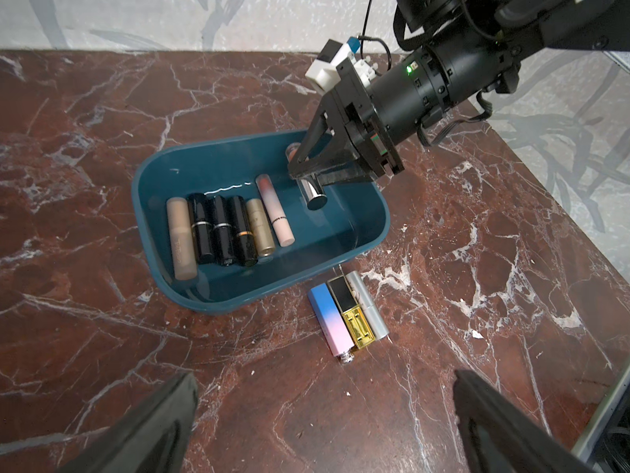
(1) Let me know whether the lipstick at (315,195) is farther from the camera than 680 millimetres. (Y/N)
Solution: N
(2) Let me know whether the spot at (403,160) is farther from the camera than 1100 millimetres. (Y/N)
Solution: N
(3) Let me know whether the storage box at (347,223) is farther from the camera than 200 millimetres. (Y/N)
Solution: Y
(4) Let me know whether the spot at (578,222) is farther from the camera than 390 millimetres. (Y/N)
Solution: Y
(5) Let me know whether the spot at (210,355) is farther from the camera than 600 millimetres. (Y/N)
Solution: N
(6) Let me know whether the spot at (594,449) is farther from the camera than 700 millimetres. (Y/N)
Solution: N
